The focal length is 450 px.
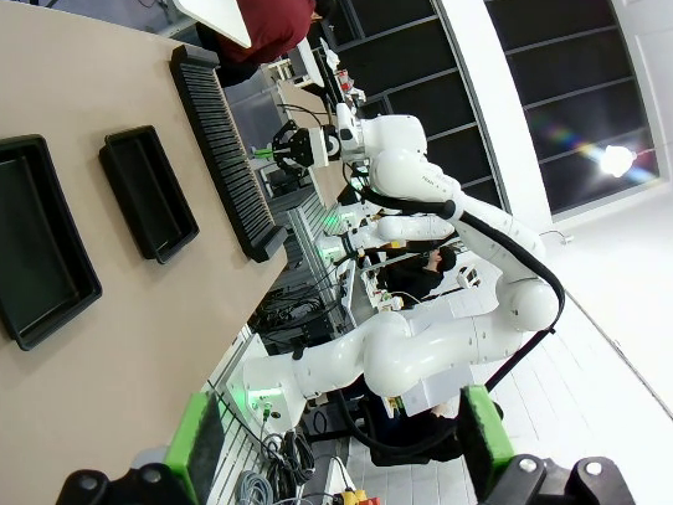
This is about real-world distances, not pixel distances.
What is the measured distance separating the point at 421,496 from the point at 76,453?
273.7 centimetres

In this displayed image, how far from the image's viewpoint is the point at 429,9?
15.528ft

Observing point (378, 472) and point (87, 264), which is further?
point (378, 472)

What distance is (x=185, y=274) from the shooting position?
0.677 meters

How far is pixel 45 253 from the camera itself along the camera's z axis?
40.0 cm

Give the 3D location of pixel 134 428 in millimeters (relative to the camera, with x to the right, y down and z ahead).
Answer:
(-232, 202, 452)

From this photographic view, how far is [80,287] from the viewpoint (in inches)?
17.00

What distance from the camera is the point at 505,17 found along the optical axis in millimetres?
4551

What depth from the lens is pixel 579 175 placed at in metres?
4.937

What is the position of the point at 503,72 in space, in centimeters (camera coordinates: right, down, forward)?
(195.5, -212.0, 473.2)

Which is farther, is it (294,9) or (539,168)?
(539,168)

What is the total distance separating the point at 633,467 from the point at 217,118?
108.64 inches

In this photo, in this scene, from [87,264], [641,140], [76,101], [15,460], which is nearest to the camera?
[15,460]

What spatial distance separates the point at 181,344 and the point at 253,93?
4.271 m

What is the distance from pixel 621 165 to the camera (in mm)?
4628

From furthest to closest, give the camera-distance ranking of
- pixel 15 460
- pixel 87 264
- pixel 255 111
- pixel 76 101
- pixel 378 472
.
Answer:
pixel 255 111 > pixel 378 472 > pixel 76 101 > pixel 87 264 > pixel 15 460

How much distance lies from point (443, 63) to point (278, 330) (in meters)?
3.976

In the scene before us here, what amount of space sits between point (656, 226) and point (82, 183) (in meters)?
5.123

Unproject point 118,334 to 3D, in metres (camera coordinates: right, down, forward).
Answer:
(-0.258, 0.096, 0.482)

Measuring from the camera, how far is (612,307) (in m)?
3.376

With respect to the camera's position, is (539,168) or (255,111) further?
(539,168)

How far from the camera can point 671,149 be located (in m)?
4.201

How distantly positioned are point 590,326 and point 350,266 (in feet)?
7.828
